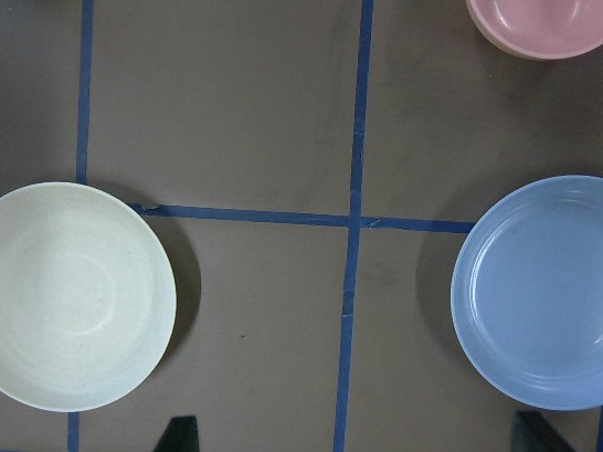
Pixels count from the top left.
Tell me the distance between the spot at (468, 447) and the spot at (46, 437). Measure in centimetres.
39.3 cm
How far does the camera sit from the spot at (297, 4) in centimetres?
45.2 cm
distance camera the spot at (412, 377)
Measure in centimetres.
46.1 cm
